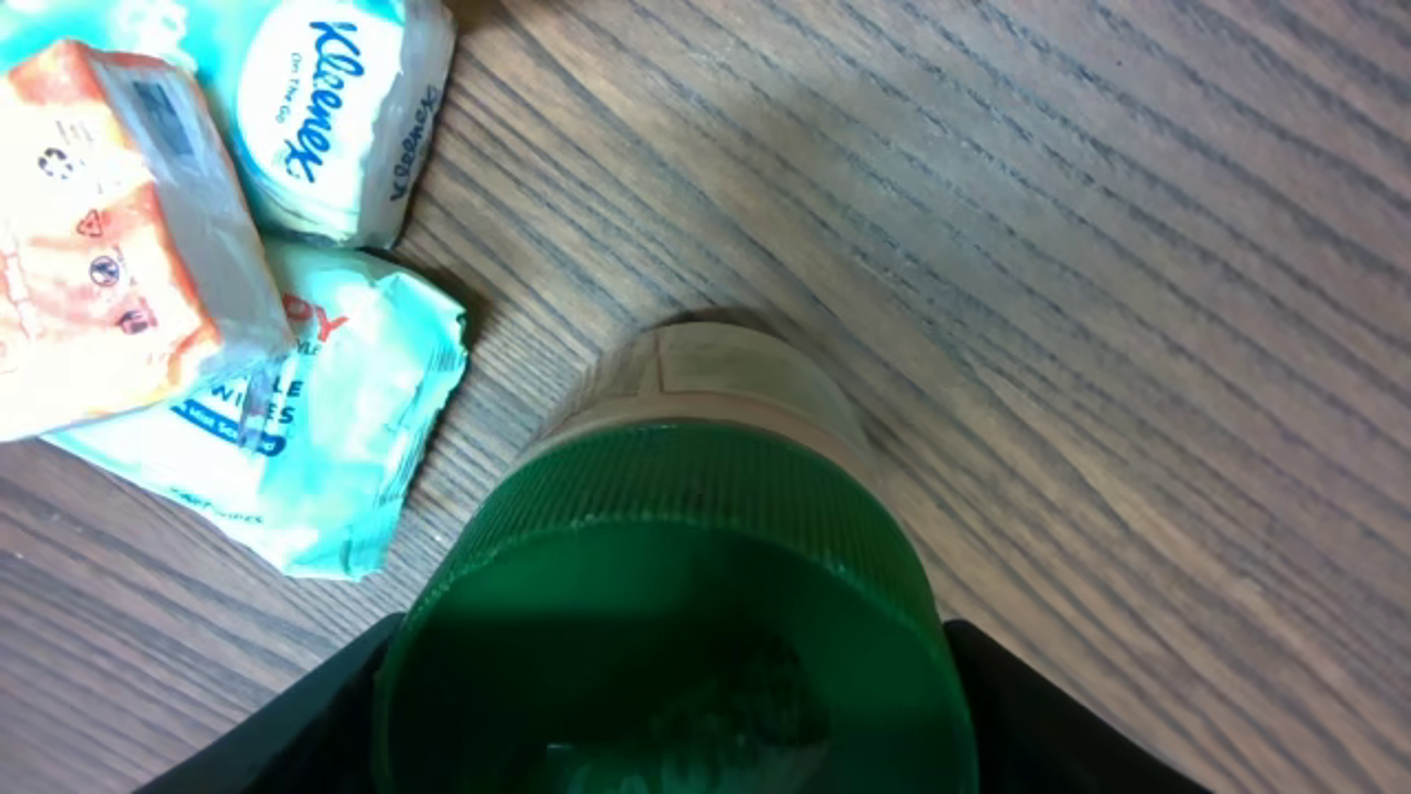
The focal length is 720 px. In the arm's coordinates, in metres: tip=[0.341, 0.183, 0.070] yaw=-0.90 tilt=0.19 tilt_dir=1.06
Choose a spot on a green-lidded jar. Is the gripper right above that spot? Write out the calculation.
Green-lidded jar: at (669, 638)
Spot straight below the gripper: (697, 656)
Error right in the picture: about -0.002 m
Error up in the picture: about 0.014 m
Picture right, in the arm's axes = (cos(yaw), sin(yaw)) = (cos(-0.90), sin(-0.90)) = (0.622, -0.783)
Picture up, in the arm's axes = (-sin(yaw), cos(yaw)) = (0.783, 0.622)
Move = error right * picture right + error up * picture up = -0.002 * (0.622, -0.783) + 0.014 * (0.783, 0.622) = (0.010, 0.010) m
New position = tip + move = (0.341, 0.183) + (0.010, 0.010) = (0.351, 0.193) m
Length of the move = sqrt(0.010^2 + 0.010^2) = 0.014 m
Lined up (within 0.02 m)? 0.014 < 0.02, so yes
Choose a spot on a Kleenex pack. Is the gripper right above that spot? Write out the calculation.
Kleenex pack: at (320, 69)
Spot straight below the gripper: (697, 656)
Error right in the picture: about -0.073 m
Error up in the picture: about 0.081 m
Picture right, in the arm's axes = (cos(yaw), sin(yaw)) = (cos(-0.90), sin(-0.90)) = (0.622, -0.783)
Picture up, in the arm's axes = (-sin(yaw), cos(yaw)) = (0.783, 0.622)
Move = error right * picture right + error up * picture up = -0.073 * (0.622, -0.783) + 0.081 * (0.783, 0.622) = (0.018, 0.108) m
New position = tip + move = (0.341, 0.183) + (0.018, 0.108) = (0.359, 0.291) m
Length of the move = sqrt(0.018^2 + 0.108^2) = 0.109 m
Lined up (within 0.02 m)? 0.109 >= 0.02, so no
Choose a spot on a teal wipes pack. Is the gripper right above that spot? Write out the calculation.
Teal wipes pack: at (287, 451)
Spot straight below the gripper: (697, 656)
Error right in the picture: about -0.089 m
Error up in the picture: about 0.008 m
Picture right, in the arm's axes = (cos(yaw), sin(yaw)) = (cos(-0.90), sin(-0.90)) = (0.622, -0.783)
Picture up, in the arm's axes = (-sin(yaw), cos(yaw)) = (0.783, 0.622)
Move = error right * picture right + error up * picture up = -0.089 * (0.622, -0.783) + 0.008 * (0.783, 0.622) = (-0.049, 0.075) m
New position = tip + move = (0.341, 0.183) + (-0.049, 0.075) = (0.292, 0.258) m
Length of the move = sqrt((-0.049)^2 + 0.075^2) = 0.090 m
Lined up (within 0.02 m)? 0.090 >= 0.02, so no
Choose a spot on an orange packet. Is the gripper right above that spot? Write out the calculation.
Orange packet: at (139, 298)
Spot straight below the gripper: (697, 656)
Error right in the picture: about -0.089 m
Error up in the picture: about 0.044 m
Picture right, in the arm's axes = (cos(yaw), sin(yaw)) = (cos(-0.90), sin(-0.90)) = (0.622, -0.783)
Picture up, in the arm's axes = (-sin(yaw), cos(yaw)) = (0.783, 0.622)
Move = error right * picture right + error up * picture up = -0.089 * (0.622, -0.783) + 0.044 * (0.783, 0.622) = (-0.021, 0.097) m
New position = tip + move = (0.341, 0.183) + (-0.021, 0.097) = (0.320, 0.280) m
Length of the move = sqrt((-0.021)^2 + 0.097^2) = 0.099 m
Lined up (within 0.02 m)? 0.099 >= 0.02, so no
